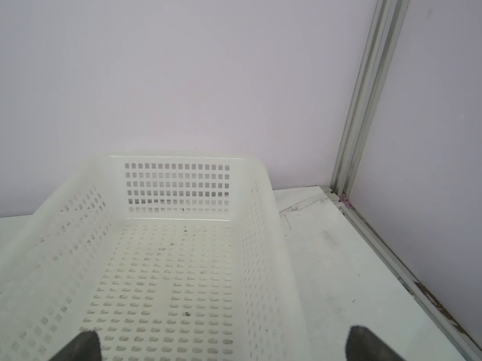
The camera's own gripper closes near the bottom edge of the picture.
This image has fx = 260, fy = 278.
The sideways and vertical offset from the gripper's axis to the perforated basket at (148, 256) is 3.9 inches to the left and 6.3 inches down.
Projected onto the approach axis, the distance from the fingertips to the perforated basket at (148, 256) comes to 9.2 inches.
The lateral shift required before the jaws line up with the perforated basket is 3.9 inches to the left.
